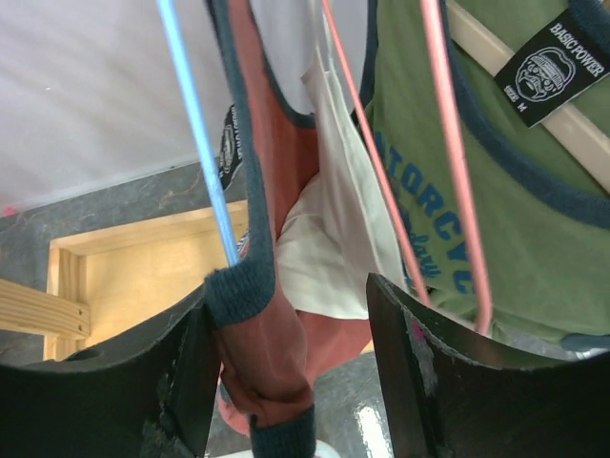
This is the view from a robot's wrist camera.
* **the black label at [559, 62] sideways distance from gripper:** 131 mm right
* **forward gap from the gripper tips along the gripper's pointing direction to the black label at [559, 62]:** 102 mm
